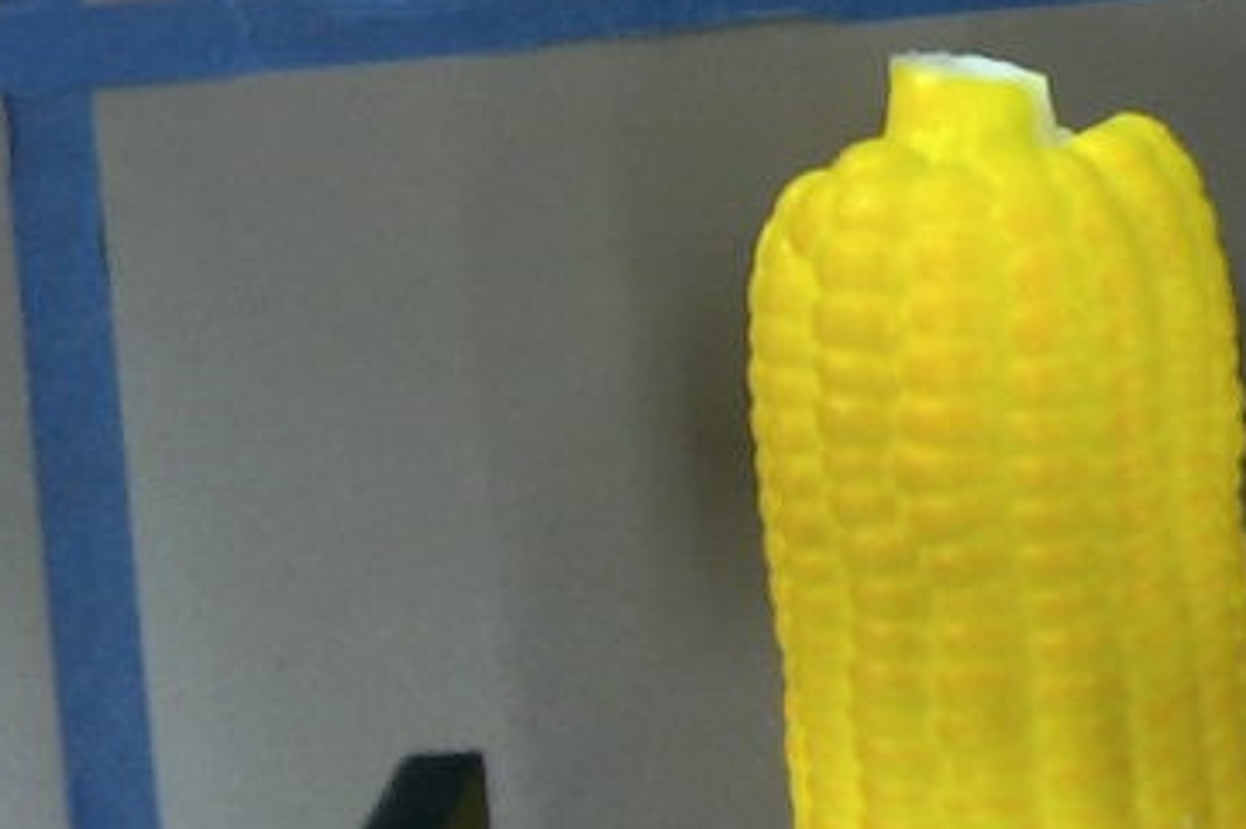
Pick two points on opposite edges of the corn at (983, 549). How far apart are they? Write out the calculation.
True span ≈ 4.7 cm
Endpoints: (770, 566), (1243, 529)
Span in the image = √((1243 − 770)² + (566 − 529)²) = 474 px
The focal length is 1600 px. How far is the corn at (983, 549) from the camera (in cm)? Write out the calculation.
Depth = focal length × true span ÷ span in the image = 1600 × 4.7 ÷ 474 = 15.9 cm
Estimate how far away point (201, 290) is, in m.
0.182
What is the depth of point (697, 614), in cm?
18.7
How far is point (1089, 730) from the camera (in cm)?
15.0
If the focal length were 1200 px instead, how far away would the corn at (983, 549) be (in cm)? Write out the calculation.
Depth = focal length × true span ÷ span in the image = 1200 × 4.7 ÷ 474 = 11.9 cm
